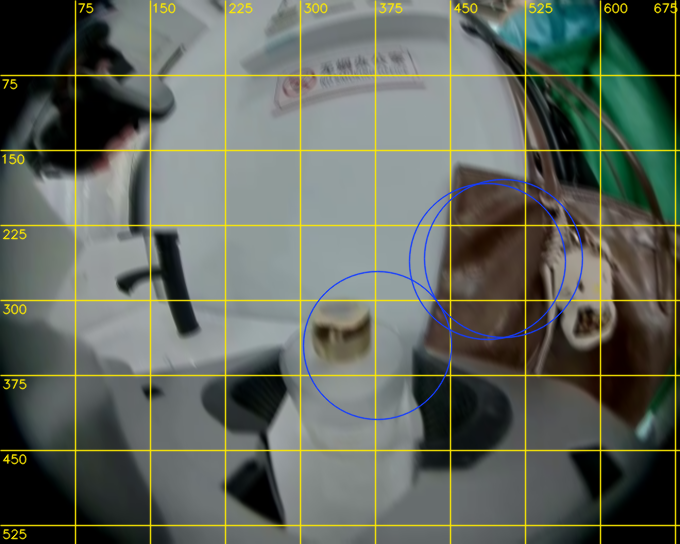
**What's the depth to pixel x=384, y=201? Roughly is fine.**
Around 19cm

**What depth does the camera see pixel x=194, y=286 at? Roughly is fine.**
Around 32cm

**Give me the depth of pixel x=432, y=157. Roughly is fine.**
Around 16cm

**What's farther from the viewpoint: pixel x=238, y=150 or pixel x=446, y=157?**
Pixel x=238, y=150

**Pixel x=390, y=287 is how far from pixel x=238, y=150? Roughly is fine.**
Around 36cm

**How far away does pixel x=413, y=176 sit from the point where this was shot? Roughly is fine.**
Around 17cm

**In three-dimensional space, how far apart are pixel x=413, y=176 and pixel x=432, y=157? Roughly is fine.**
Around 4cm

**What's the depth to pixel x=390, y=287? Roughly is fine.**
Around 21cm

